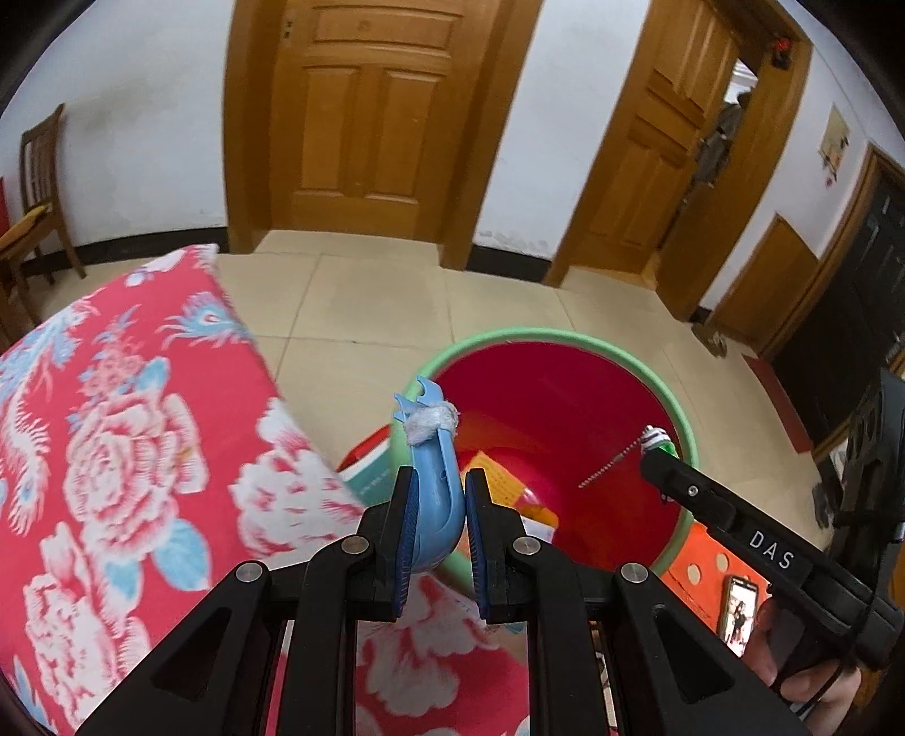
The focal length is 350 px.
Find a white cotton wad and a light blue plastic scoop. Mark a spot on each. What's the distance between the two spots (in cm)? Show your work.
White cotton wad: pixel (425, 420), depth ≈ 13.0 cm
Light blue plastic scoop: pixel (441, 499), depth ≈ 11.7 cm
Gap in the image plane ≈ 2.7 cm
Depth gap = 13.0 − 11.7 = 1.3 cm
Distance = √(gap in the image plane² + depth gap²) = √(2.7² + 1.3²) = 3.0 cm
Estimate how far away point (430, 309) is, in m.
1.166
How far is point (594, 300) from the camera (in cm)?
146.8
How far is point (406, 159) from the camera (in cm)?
116.8
